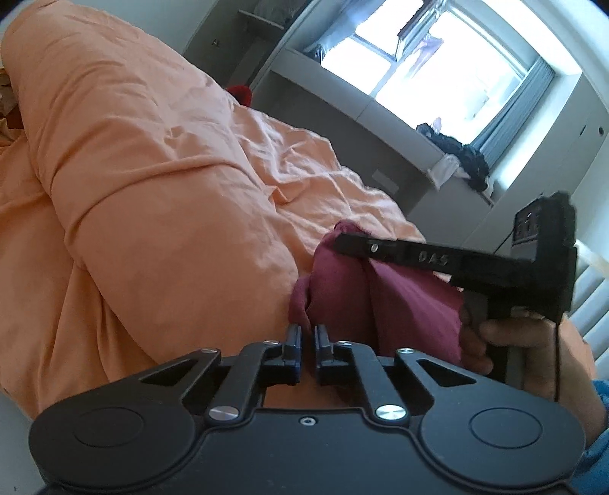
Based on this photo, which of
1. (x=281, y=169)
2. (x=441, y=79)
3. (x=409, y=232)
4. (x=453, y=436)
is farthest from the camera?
(x=441, y=79)

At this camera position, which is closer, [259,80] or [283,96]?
[259,80]

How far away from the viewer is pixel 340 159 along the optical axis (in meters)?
2.222

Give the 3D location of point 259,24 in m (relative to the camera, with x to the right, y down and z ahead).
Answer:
(-0.360, -1.704, 1.511)

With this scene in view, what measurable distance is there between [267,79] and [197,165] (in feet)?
5.842

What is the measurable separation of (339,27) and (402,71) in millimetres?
766

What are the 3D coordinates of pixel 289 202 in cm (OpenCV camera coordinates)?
(-3.1, -9.1, 44.8)

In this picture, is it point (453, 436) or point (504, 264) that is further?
point (504, 264)

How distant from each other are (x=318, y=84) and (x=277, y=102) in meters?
0.604

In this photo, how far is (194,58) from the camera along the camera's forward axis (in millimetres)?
1495

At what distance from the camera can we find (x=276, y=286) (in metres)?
0.196

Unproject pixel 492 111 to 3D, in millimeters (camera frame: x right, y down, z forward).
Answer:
(1617, -1314, 1874)

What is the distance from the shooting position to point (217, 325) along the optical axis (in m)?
0.176

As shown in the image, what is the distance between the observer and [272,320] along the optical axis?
0.601 ft

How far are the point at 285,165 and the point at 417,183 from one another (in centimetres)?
172.3

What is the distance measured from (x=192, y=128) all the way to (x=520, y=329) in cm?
38.2

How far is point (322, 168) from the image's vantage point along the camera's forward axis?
655 mm

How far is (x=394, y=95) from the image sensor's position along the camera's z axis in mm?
2158

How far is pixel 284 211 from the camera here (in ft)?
1.381

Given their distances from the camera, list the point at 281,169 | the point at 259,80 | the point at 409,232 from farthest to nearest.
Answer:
the point at 259,80 → the point at 409,232 → the point at 281,169

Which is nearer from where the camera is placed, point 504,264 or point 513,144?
point 504,264

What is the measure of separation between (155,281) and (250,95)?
122.8 cm

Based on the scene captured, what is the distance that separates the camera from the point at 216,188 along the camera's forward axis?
21.3cm
